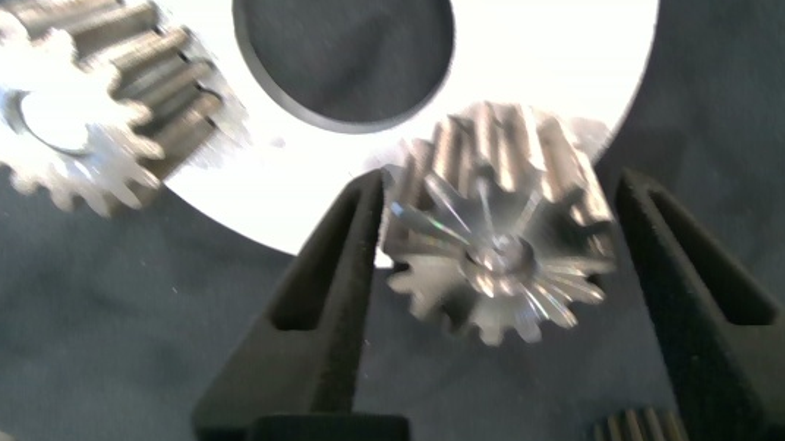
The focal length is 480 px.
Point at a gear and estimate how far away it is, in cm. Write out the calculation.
Position in the image: (500, 217)
Opposite edges: (395, 188), (612, 260)
Apparent span = √((612 - 395)² + (260 - 188)²) = 229 px
Physical span ≈ 5.1 cm
Depth = focal length · physical span / apparent span = 480 · 5.1 / 229 = 10.7 cm
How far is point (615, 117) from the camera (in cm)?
11.8
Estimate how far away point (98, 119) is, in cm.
9.1
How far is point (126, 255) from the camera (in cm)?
15.7
